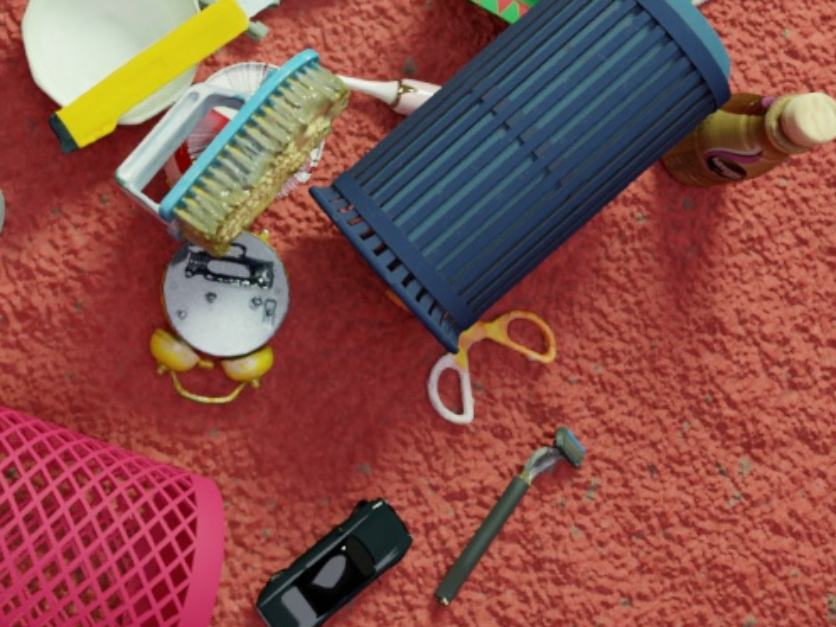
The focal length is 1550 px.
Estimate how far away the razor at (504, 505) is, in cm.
104.2
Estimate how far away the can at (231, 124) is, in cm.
98.7
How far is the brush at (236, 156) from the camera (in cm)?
90.1
